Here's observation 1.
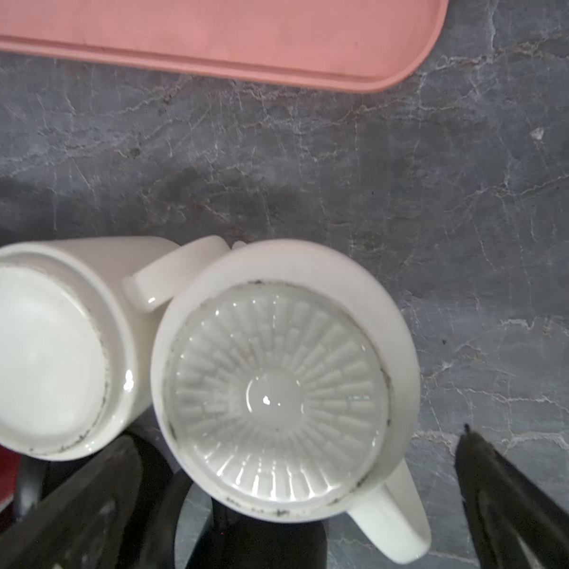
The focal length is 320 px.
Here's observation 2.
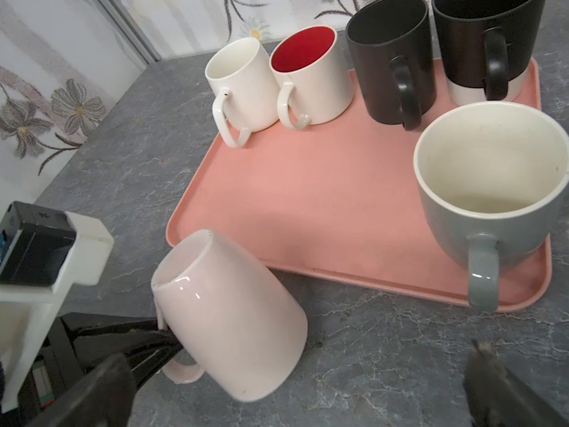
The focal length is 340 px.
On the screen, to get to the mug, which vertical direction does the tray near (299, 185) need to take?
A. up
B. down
B
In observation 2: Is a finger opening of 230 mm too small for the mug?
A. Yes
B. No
B
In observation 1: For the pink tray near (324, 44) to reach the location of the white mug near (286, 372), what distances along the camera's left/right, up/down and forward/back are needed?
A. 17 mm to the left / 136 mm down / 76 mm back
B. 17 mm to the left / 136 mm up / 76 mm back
A
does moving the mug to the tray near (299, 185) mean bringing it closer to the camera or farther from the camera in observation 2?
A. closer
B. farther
B
